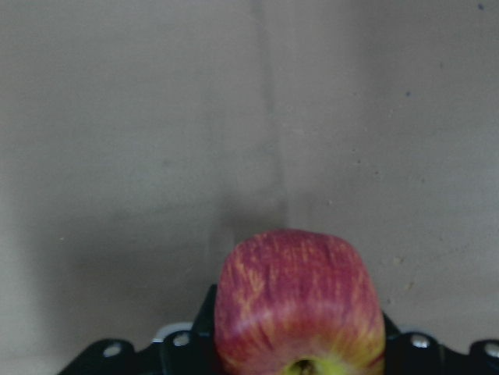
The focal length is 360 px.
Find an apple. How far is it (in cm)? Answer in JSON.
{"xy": [299, 312], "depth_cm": 10.5}
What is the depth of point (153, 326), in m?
0.163
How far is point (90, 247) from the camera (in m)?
0.158
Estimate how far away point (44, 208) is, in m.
0.156
